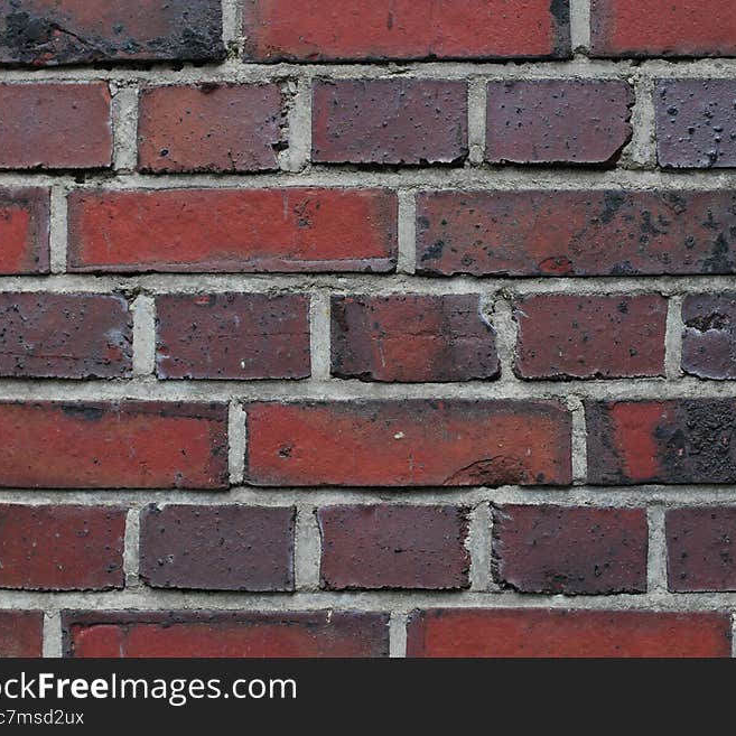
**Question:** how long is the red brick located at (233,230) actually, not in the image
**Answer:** 9.5 inches.

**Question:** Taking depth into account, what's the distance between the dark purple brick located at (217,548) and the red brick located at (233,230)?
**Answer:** 9.4 inches.

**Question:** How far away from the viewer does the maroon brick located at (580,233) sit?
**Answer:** 35.5 inches.

